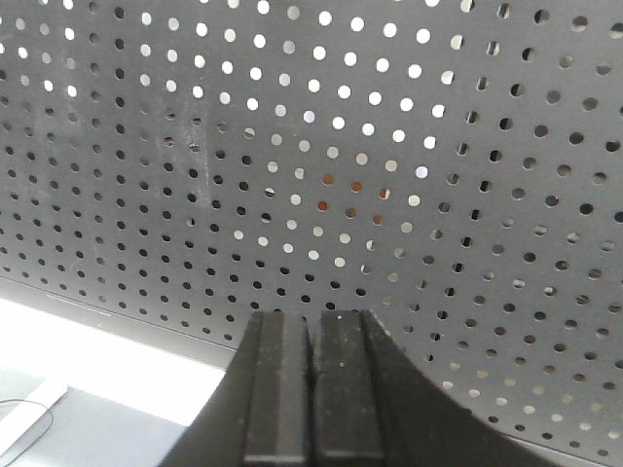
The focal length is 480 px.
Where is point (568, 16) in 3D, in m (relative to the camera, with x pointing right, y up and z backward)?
(0.113, 0.089, -0.214)

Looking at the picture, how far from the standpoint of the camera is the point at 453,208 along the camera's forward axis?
0.845 ft

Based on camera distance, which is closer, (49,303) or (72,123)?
(72,123)

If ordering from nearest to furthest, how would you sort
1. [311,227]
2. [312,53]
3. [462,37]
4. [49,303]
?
[462,37] < [312,53] < [311,227] < [49,303]

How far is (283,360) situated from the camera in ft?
0.296

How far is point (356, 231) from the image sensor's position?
27.6 centimetres

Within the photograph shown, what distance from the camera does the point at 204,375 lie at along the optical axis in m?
0.343

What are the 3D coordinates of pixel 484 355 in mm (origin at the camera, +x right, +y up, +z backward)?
(102, -81, -287)

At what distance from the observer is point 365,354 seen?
0.091 m

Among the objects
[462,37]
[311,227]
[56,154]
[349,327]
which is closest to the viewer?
[349,327]

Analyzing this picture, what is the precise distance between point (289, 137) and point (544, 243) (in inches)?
5.74

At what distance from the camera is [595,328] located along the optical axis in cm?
26.5

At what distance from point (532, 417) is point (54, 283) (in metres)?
0.335

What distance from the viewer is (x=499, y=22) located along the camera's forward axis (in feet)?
0.725

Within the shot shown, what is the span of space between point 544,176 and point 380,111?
0.087 meters

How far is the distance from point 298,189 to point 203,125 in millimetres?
65

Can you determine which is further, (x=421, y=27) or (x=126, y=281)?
(x=126, y=281)

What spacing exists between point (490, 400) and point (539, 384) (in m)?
0.031

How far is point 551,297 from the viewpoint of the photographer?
0.264m

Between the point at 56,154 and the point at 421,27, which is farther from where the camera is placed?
the point at 56,154

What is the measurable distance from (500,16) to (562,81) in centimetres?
4.1

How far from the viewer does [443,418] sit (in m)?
0.070

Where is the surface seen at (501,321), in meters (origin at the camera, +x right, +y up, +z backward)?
(0.108, -0.058, -0.276)
